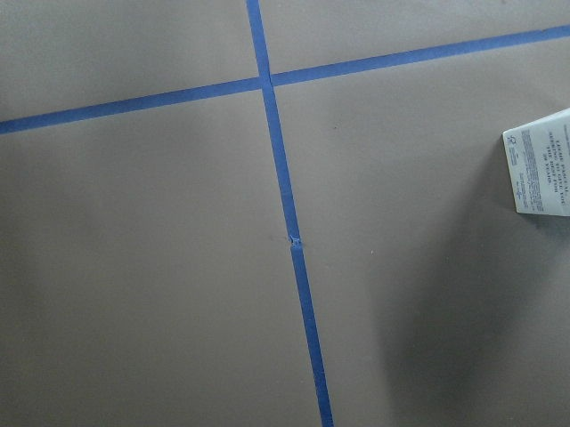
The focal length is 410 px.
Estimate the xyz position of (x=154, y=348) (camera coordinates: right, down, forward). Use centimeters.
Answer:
(-10.9, 11.0, 34.5)

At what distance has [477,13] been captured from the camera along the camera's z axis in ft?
1.113

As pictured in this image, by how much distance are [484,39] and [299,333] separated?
0.945 feet

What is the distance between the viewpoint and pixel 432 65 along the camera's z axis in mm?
341

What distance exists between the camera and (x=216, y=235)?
1.121 ft

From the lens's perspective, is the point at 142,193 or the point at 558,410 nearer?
the point at 142,193

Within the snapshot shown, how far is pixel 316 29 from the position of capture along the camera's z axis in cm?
33.6

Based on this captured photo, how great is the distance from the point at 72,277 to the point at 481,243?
0.341m

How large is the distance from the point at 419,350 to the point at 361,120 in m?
0.201

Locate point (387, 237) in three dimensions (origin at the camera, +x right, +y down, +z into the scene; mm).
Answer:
(86, 18, 347)

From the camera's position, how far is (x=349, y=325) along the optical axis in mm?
350

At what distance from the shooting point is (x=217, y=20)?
332 mm

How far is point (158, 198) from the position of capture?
13.32 inches

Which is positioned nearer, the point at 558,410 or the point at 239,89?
the point at 239,89

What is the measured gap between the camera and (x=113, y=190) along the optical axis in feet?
1.105

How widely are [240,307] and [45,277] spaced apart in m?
0.161

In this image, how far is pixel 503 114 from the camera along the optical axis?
0.345 meters

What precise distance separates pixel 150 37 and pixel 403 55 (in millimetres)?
206

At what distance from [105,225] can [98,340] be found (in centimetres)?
9.6

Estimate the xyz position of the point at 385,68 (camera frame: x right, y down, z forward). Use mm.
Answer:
(82, -121, 339)
